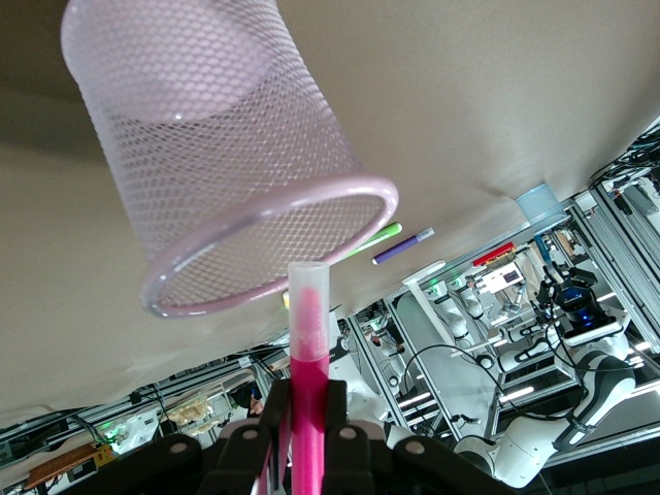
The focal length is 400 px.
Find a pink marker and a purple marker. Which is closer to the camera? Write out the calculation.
Pink marker: at (307, 277), depth ≈ 13.7 cm
Purple marker: at (418, 237), depth ≈ 77.6 cm
Comparison: 13.7 < 77.6
Closer to the camera: pink marker
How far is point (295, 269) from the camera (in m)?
0.137
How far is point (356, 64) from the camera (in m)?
0.218
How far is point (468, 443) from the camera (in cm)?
95.2
